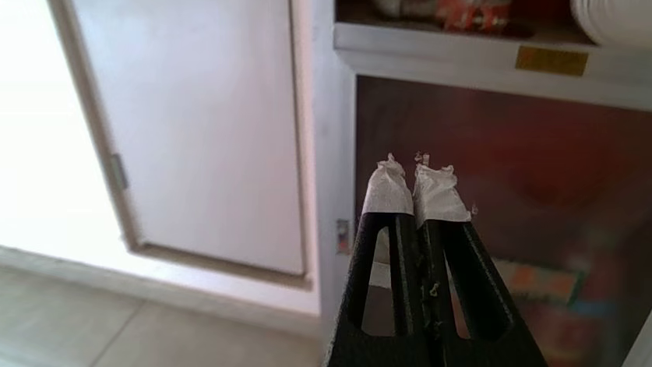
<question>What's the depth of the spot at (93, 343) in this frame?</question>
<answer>About 1.48 metres.</answer>
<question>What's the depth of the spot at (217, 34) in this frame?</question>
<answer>About 1.08 metres.</answer>
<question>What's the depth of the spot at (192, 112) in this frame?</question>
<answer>About 1.21 metres.</answer>
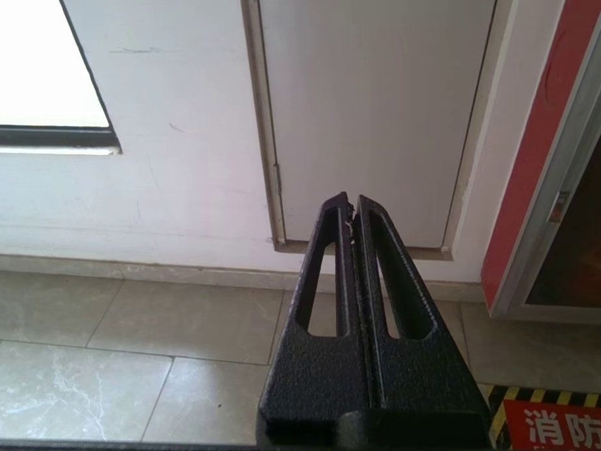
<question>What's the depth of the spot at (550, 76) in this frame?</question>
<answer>About 0.87 metres.</answer>
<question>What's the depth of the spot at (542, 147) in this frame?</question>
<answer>About 0.89 metres.</answer>
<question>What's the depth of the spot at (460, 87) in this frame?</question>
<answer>About 0.99 metres.</answer>
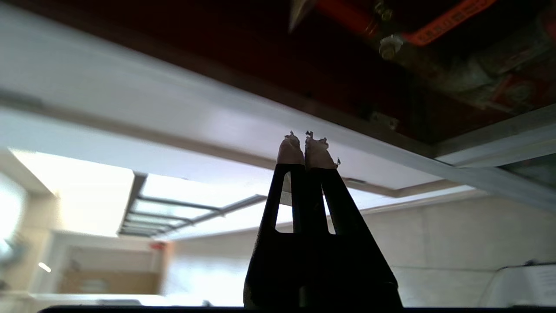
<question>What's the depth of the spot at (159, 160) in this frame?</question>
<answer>About 1.01 metres.</answer>
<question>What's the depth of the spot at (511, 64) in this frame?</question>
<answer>About 0.29 metres.</answer>
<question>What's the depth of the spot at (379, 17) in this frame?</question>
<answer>About 0.27 metres.</answer>
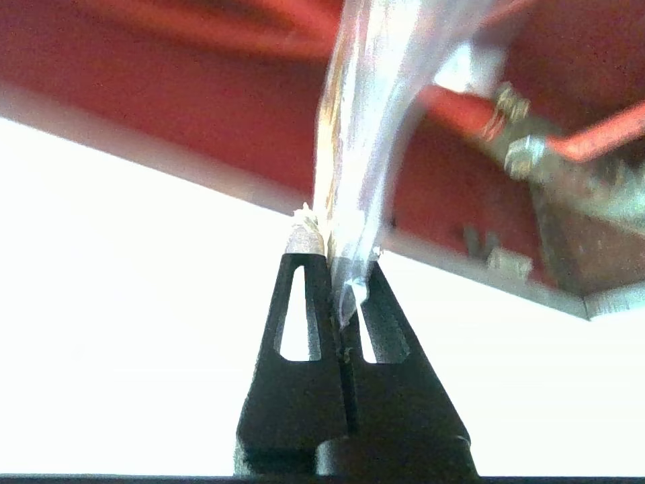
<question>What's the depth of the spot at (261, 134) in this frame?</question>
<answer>About 0.30 metres.</answer>
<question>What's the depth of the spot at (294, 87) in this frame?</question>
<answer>About 0.32 metres.</answer>
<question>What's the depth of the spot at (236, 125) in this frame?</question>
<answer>About 0.29 metres.</answer>
